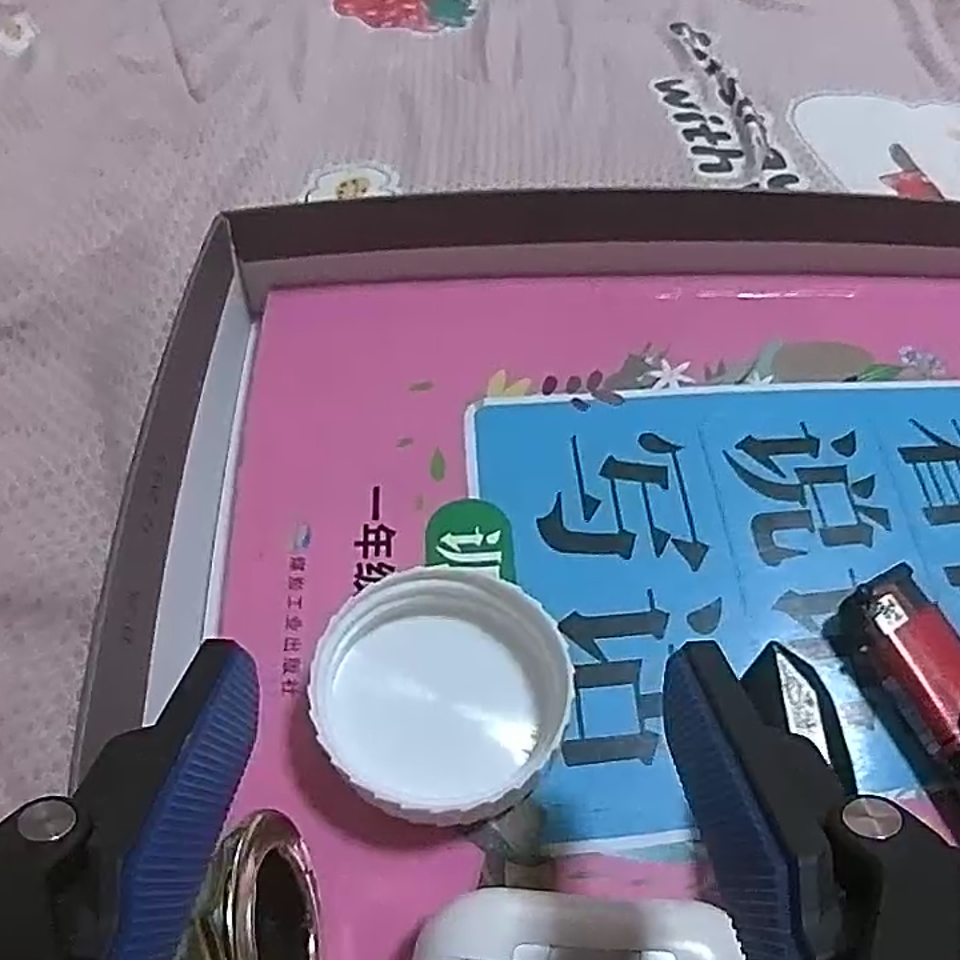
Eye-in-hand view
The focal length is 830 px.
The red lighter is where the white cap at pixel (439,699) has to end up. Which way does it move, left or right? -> right
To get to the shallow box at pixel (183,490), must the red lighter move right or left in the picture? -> left
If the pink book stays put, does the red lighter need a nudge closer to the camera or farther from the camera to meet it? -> farther
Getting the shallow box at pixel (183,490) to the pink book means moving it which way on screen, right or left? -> right
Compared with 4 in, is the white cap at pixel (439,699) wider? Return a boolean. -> False
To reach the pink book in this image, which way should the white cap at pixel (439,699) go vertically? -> up
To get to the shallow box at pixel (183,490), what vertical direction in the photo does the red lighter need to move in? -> up
